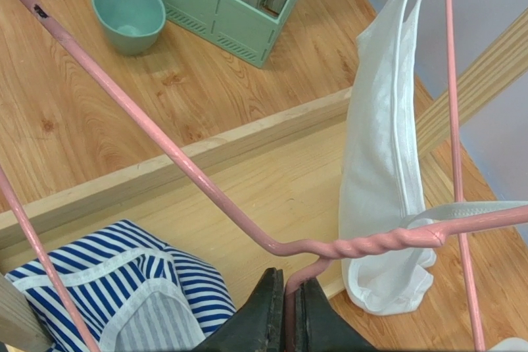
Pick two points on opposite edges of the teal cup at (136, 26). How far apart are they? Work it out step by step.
True size: about 8.1 cm
Edge pixels: (102, 26), (162, 26)
Apparent size = 162 - 102 = 60 px
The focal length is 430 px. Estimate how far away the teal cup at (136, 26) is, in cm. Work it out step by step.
Distance from the camera = focal length * true size / apparent size = 430 * 8.1 / 60 = 58.0 cm
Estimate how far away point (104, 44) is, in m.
0.563
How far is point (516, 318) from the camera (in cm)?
63.8
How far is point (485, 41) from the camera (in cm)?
64.4
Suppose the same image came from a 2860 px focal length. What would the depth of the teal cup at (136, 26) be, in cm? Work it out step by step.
Distance from the camera = focal length * true size / apparent size = 2860 * 8.1 / 60 = 386.1 cm
